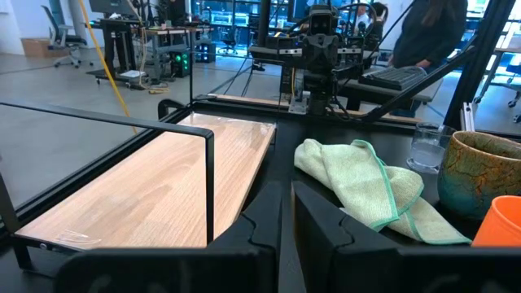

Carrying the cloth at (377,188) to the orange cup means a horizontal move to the right in the frame.
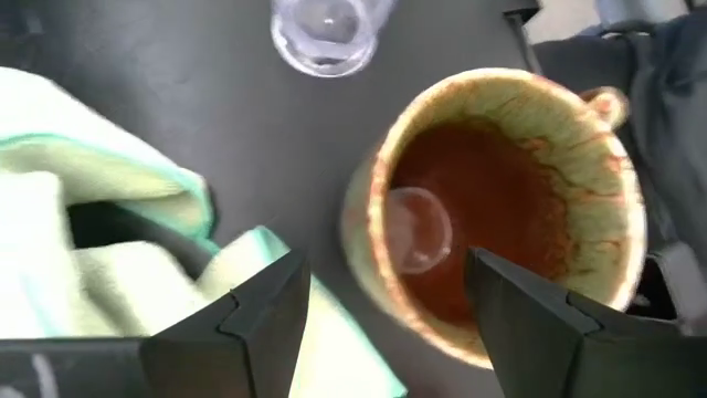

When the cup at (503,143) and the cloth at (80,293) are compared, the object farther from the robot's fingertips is the cloth.
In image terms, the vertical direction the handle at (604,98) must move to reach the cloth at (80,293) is down.
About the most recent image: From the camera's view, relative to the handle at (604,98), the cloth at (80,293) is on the left.
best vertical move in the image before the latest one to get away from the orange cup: up
